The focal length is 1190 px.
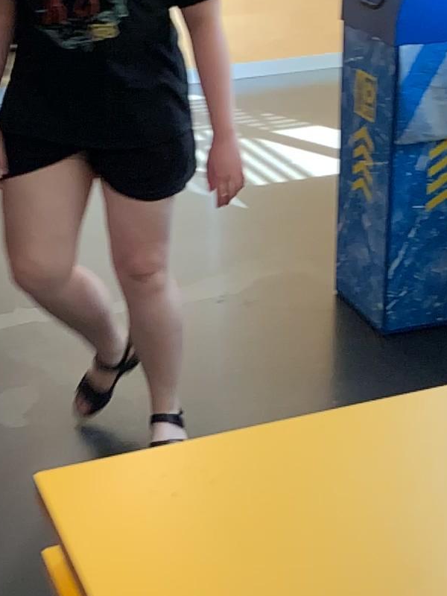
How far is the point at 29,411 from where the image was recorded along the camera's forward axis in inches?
122

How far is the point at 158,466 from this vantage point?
1191 mm

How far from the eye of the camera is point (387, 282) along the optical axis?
3486mm

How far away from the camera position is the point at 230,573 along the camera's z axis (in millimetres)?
1032

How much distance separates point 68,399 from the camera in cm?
314

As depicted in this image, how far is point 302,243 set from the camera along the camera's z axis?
417 cm

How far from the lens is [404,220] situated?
11.1 feet

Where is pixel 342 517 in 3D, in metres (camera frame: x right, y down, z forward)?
(0.11, 0.21, 1.11)

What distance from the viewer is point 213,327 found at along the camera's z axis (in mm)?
3557

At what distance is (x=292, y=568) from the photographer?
104cm
